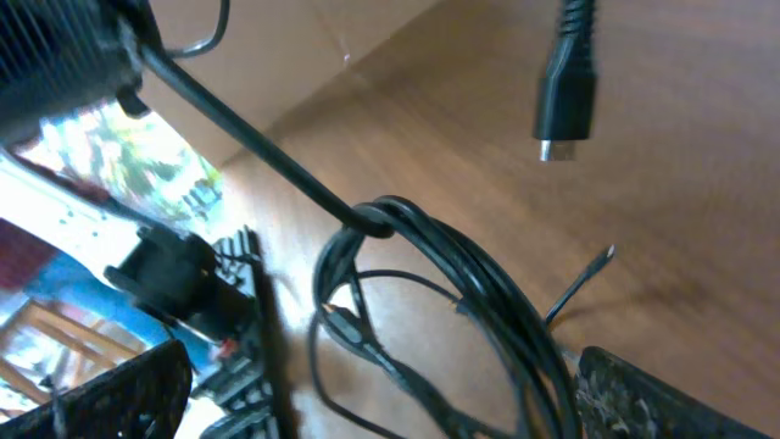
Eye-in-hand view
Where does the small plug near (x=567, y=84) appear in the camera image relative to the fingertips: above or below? The small plug near (x=567, y=84) appears above the fingertips in the camera image.
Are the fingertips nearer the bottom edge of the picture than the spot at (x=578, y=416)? No.
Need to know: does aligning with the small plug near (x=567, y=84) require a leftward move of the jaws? no
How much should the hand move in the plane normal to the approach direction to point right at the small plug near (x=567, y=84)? Go 4.7cm to the right and 6.0cm up.
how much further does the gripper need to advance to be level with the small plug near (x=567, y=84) The small plug near (x=567, y=84) is 3.6cm ahead.
